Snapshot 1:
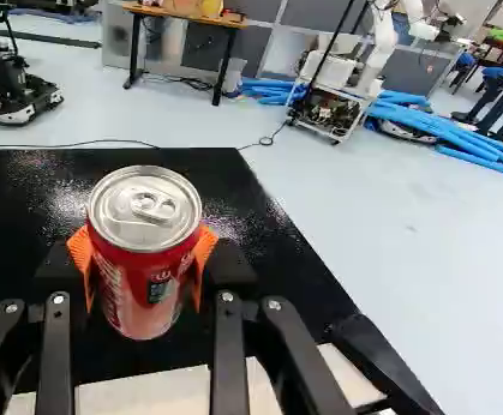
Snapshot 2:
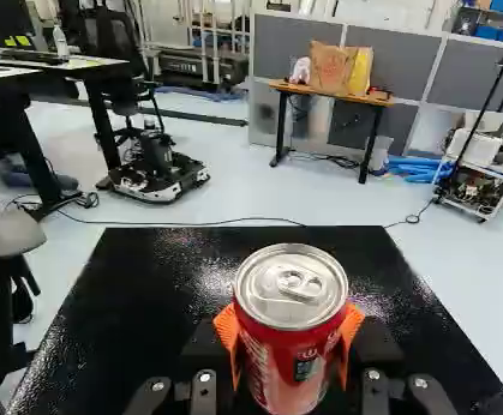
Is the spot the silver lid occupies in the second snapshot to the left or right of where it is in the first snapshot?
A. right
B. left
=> A. right
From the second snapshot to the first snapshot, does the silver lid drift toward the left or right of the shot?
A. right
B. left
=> B. left
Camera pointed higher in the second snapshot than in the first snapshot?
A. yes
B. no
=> A. yes
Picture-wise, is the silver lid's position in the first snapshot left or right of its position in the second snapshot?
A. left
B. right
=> A. left
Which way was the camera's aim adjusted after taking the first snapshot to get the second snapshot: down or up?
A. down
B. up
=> B. up
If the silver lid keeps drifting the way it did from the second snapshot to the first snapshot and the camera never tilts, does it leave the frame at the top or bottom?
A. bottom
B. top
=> B. top
